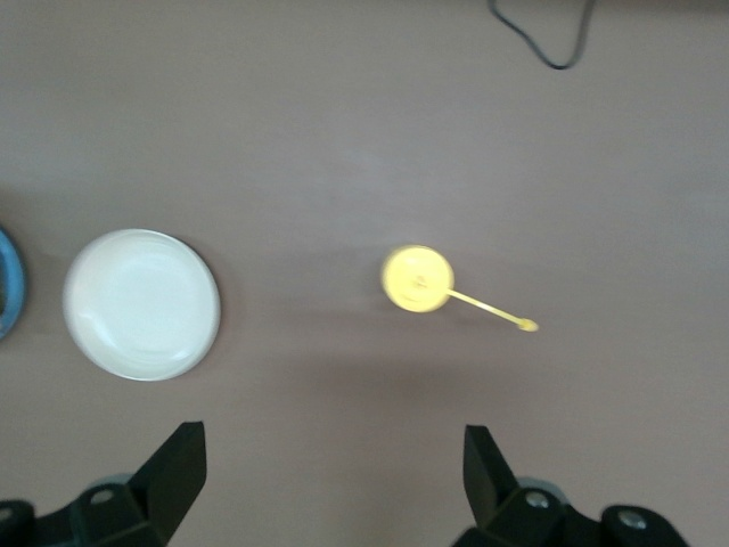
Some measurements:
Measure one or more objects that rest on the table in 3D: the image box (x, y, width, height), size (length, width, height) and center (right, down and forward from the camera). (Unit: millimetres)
- white plate: [64, 229, 156, 152], [201, 194, 23], [-292, 42, 584] mm

